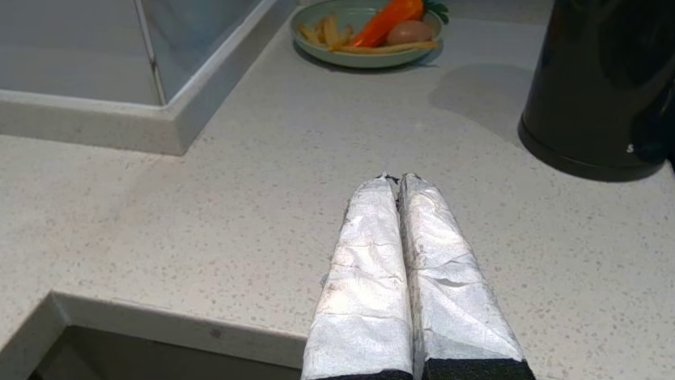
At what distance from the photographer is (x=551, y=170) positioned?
1.573ft

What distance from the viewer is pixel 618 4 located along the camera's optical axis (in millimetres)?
389

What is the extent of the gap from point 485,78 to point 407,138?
16.6 cm

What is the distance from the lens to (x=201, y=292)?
1.219 feet

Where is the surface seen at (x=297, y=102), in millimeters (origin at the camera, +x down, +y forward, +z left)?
(-94, 577, 43)

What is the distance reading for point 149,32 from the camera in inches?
17.56

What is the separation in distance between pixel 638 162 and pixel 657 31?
12.0 cm

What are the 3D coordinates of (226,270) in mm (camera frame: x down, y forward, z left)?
(60, 388, 82)

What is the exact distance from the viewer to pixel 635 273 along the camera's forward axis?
37.9 centimetres

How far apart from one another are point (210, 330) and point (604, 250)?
0.985ft

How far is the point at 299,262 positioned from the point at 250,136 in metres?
0.179

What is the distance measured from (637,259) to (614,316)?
66 mm

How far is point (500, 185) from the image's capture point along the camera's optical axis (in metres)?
0.463

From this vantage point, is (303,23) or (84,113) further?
(303,23)

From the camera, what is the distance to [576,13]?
0.420 meters

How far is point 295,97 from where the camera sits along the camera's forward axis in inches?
23.08

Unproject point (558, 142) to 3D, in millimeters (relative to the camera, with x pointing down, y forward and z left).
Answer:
(-43, 475, -202)

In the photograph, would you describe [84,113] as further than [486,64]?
No

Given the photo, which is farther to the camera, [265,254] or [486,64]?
[486,64]

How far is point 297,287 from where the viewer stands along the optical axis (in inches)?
14.73

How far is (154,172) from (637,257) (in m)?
0.409

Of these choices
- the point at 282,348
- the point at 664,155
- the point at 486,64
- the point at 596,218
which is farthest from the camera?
the point at 486,64

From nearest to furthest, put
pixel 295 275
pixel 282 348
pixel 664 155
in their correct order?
1. pixel 282 348
2. pixel 295 275
3. pixel 664 155
